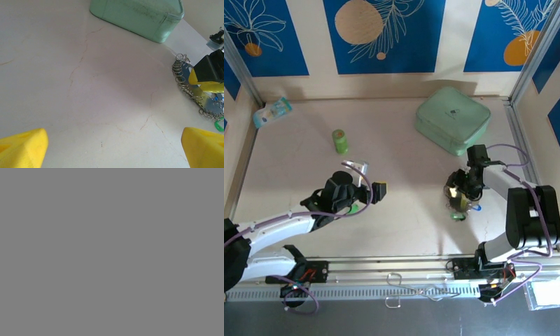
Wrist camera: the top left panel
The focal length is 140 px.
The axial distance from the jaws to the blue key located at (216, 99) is 22.5 centimetres.
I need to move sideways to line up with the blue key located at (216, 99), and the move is 25.9 centimetres right.
